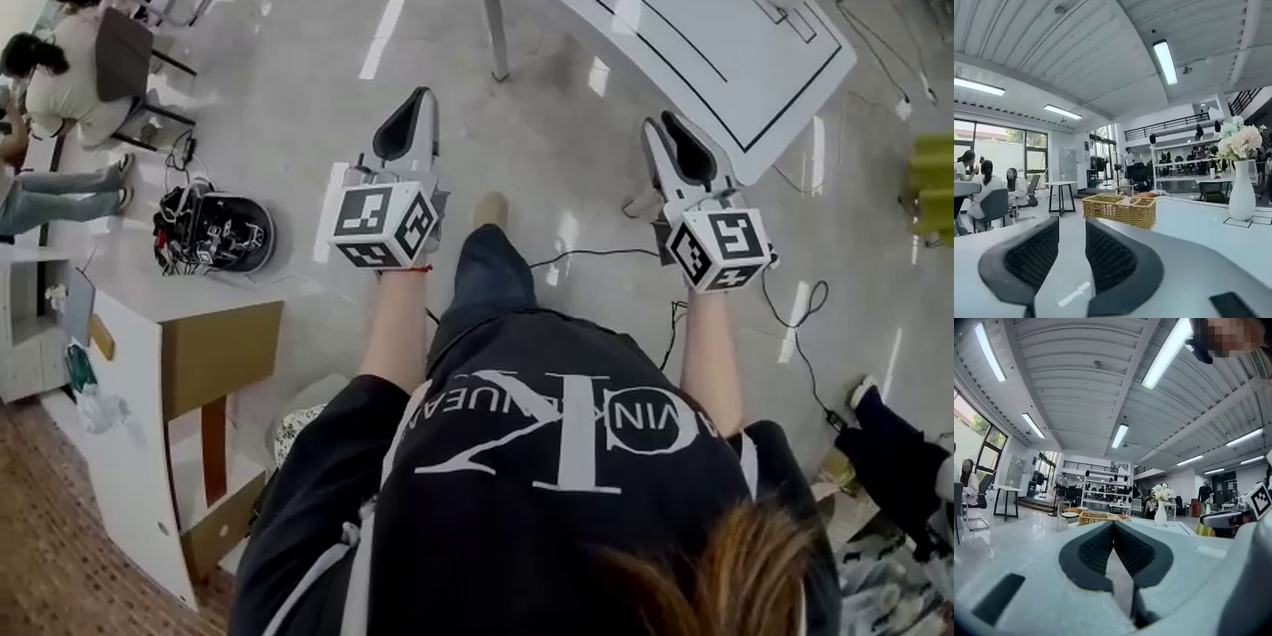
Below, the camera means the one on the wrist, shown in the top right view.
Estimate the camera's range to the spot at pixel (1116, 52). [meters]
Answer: ~1.932 m
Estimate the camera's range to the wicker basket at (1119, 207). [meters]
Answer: ~0.497 m
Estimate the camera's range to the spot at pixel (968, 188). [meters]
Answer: ~0.160 m
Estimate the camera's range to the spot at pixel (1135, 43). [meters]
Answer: ~1.802 m
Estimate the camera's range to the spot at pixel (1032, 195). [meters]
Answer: ~2.203 m
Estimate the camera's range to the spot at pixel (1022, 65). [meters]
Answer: ~1.633 m
